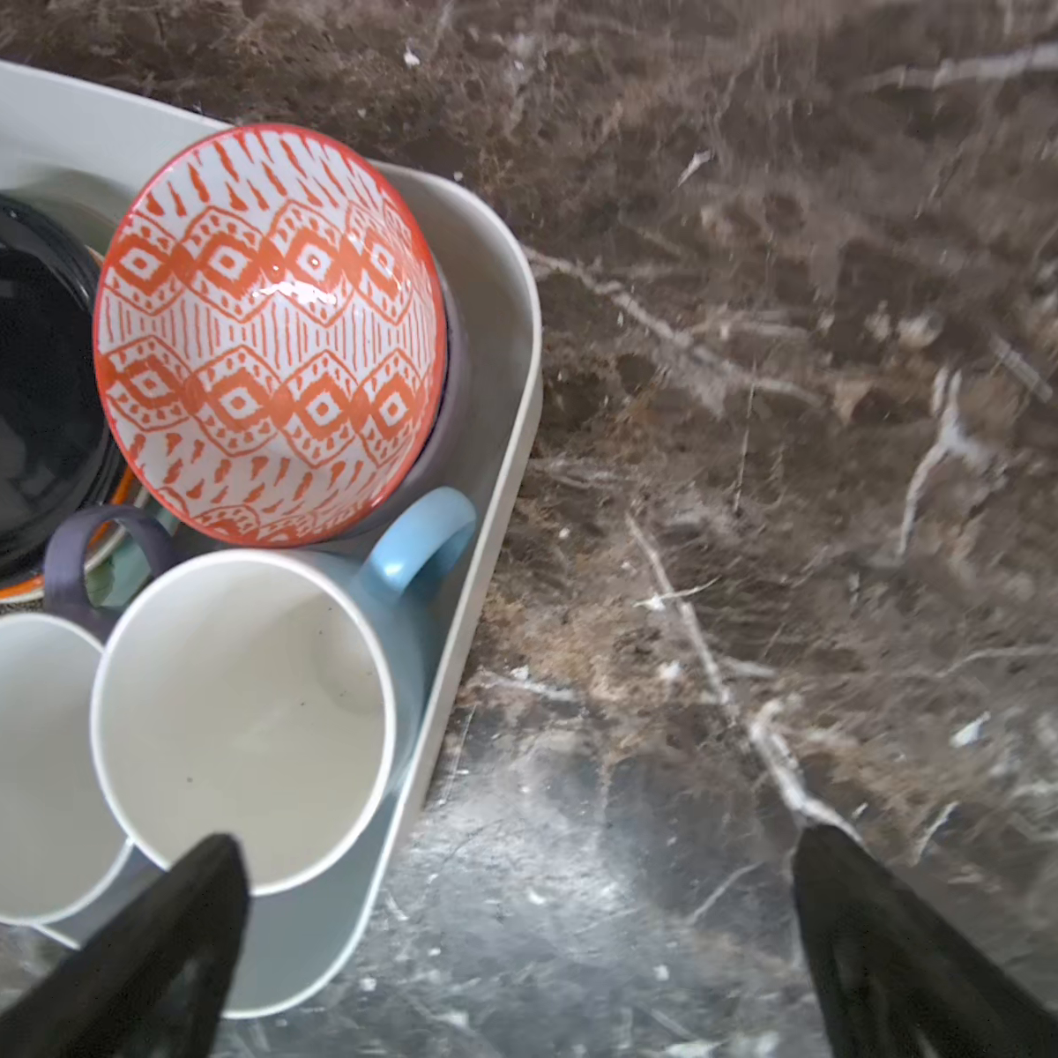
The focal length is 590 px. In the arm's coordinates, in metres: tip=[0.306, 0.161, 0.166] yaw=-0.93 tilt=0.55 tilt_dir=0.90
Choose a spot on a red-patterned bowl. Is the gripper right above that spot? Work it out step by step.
Red-patterned bowl: at (269, 306)
Spot straight below the gripper: (576, 678)
Offset right in the image ≈ -0.104 m
Offset up in the image ≈ 0.131 m
Image right, in the arm's axes = (cos(yaw), sin(yaw)) = (cos(-0.93), sin(-0.93)) = (0.598, -0.802)
Image up, in the arm's axes = (-sin(yaw), cos(yaw)) = (0.802, 0.598)
Move = offset right × image right + offset up × image up = -0.104 × (0.598, -0.802) + 0.131 × (0.802, 0.598) = (0.043, 0.162) m
Goal = tip + move = (0.306, 0.161) + (0.043, 0.162) = (0.349, 0.323) m
Distance to move = √(0.043² + 0.162²) = 0.168 m
Lined up (within 0.02 m)? 0.168 ≥ 0.02, so no
